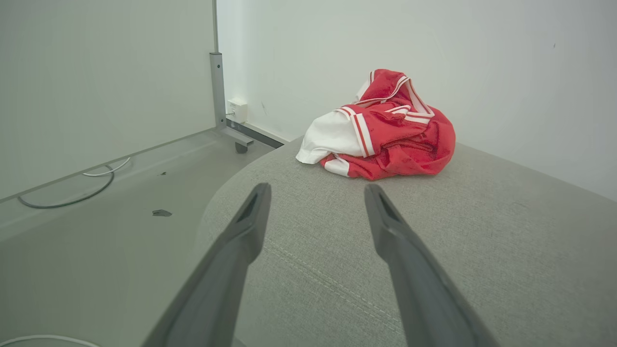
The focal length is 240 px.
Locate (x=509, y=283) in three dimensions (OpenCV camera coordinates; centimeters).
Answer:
(20.4, 10.2, 23.0)

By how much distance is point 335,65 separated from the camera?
31.84 inches

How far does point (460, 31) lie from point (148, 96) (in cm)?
93.9

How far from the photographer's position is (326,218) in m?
0.29

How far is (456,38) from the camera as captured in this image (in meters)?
0.61

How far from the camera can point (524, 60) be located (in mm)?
552

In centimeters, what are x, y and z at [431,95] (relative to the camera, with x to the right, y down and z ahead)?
(36.5, -26.5, 69.1)

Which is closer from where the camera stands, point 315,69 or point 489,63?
point 489,63

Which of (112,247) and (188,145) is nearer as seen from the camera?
(112,247)

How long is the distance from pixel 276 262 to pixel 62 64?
2.456 feet

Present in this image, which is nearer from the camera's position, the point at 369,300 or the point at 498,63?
the point at 369,300

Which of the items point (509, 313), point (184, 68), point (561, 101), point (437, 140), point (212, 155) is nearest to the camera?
point (509, 313)

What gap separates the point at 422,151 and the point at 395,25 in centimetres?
51.4

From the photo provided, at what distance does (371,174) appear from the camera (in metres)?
0.33

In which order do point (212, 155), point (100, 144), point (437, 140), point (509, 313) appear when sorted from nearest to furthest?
1. point (509, 313)
2. point (437, 140)
3. point (100, 144)
4. point (212, 155)

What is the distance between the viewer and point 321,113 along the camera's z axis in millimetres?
911

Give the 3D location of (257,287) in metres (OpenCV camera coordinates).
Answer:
(-0.056, 0.113, 0.253)

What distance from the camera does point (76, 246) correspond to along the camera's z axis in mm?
564

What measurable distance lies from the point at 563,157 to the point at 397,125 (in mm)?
593

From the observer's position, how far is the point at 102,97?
0.64m

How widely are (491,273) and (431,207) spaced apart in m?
0.10

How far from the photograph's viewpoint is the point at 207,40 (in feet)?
2.76

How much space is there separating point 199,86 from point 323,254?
879 millimetres
